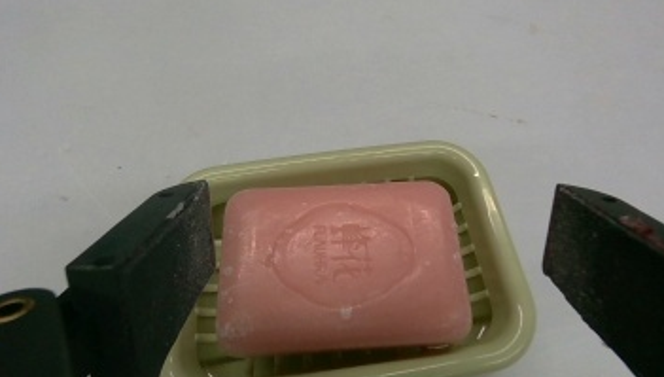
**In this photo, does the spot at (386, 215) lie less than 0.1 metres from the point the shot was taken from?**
no

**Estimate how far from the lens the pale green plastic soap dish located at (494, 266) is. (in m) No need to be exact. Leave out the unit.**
0.14

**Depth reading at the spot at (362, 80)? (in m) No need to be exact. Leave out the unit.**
0.22

